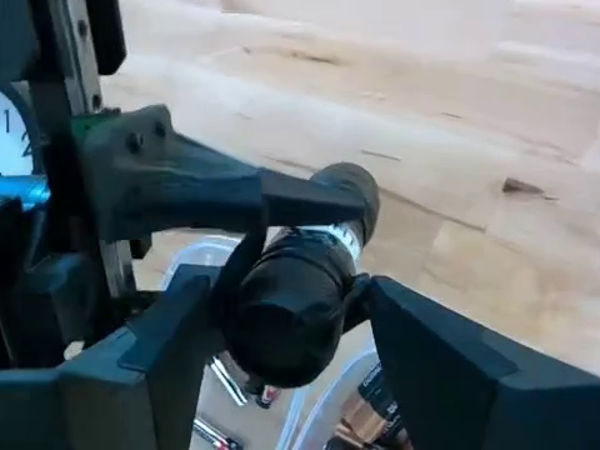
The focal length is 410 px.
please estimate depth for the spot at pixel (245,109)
roughly 0.264m
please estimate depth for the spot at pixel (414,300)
roughly 0.092m
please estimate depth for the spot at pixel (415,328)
roughly 0.084m
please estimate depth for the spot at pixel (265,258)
roughly 0.110m
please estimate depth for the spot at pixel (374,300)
roughly 0.106m
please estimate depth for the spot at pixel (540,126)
roughly 0.210m
